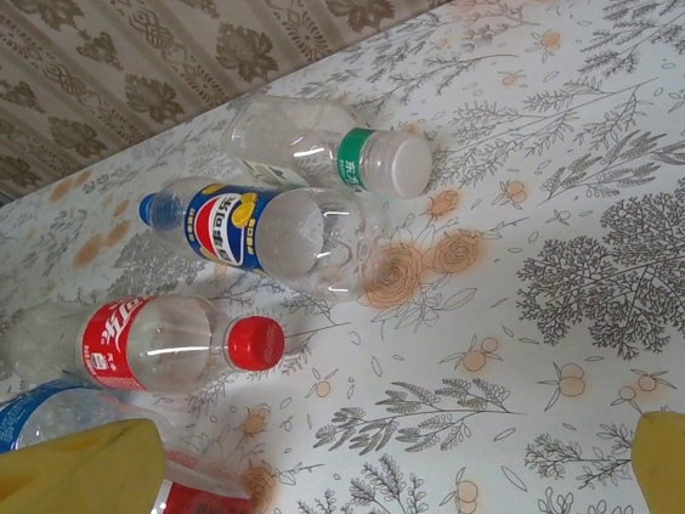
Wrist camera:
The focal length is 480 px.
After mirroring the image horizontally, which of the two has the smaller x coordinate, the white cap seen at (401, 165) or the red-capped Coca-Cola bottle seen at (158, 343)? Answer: the white cap
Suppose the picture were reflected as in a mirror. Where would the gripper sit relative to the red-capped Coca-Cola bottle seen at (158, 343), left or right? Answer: left
